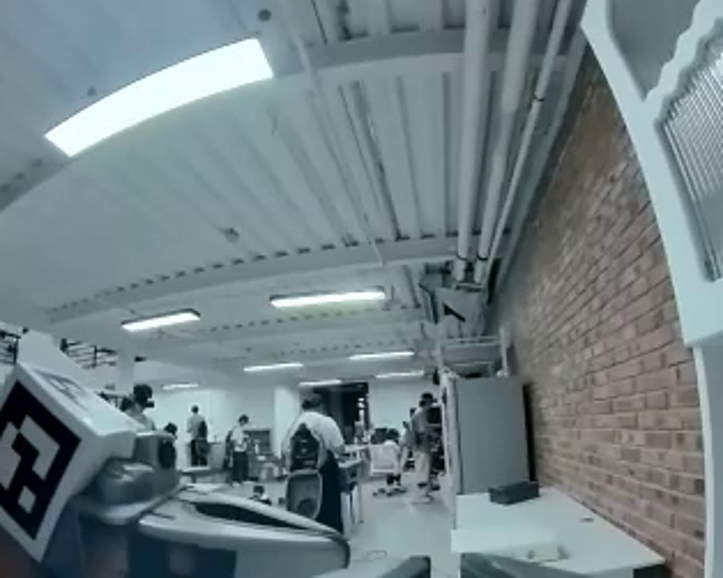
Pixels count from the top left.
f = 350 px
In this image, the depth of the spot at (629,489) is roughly 0.79 m.
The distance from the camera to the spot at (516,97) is 1.38 m.
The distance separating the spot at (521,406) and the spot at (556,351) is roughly 0.66 m.
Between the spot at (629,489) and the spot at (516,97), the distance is 1.61 m.
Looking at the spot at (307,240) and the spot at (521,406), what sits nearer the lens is the spot at (521,406).
